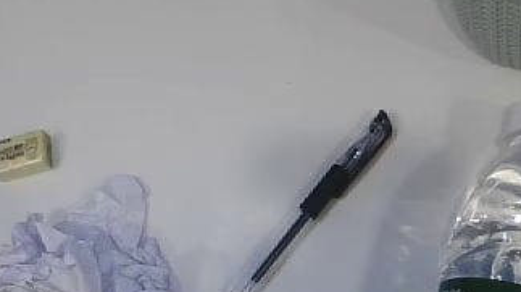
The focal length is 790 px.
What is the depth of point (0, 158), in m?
0.454
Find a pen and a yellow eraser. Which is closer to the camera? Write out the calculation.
Pen: pixel (300, 226), depth ≈ 40.1 cm
Yellow eraser: pixel (20, 155), depth ≈ 45.1 cm
Depths: 40.1 < 45.1
Closer: pen
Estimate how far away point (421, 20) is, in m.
0.434
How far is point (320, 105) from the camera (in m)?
0.430
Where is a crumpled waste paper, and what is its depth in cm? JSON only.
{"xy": [100, 287], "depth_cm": 36.3}
